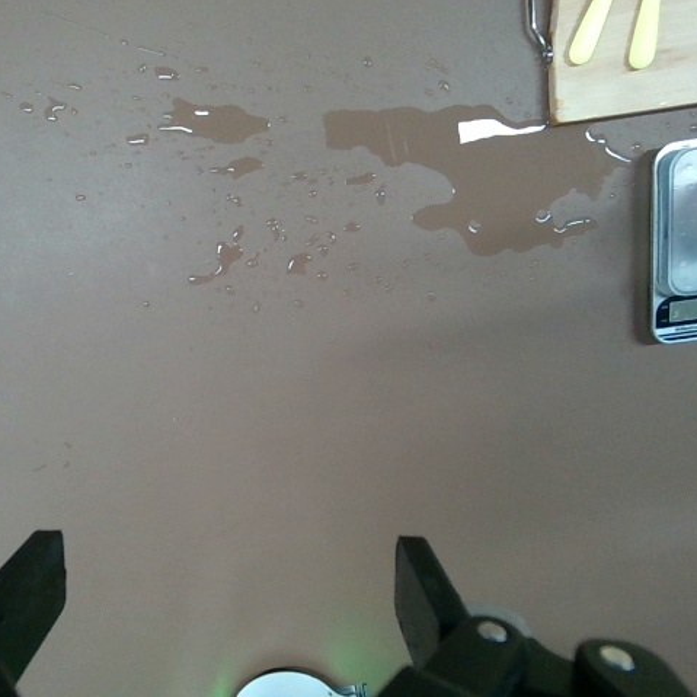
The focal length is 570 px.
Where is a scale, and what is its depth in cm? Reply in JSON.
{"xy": [690, 169], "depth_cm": 53.6}
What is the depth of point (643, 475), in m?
0.647
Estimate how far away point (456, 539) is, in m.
0.667
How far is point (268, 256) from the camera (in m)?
0.595
